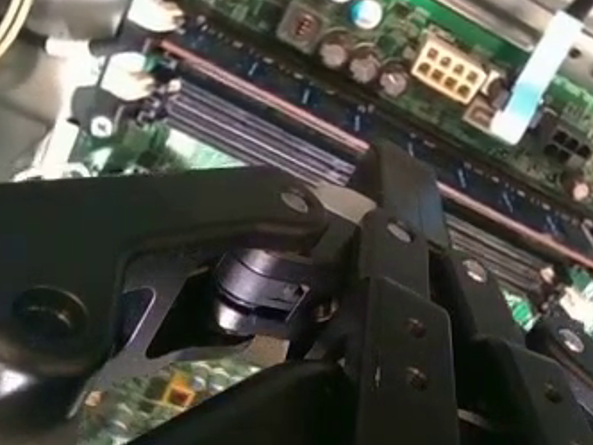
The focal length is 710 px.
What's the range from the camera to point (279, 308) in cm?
11.0 cm.
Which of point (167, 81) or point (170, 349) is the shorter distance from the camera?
Point (170, 349).
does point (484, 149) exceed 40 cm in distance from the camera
No.
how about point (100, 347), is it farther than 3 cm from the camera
Yes.
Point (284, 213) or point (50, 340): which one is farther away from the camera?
Point (284, 213).
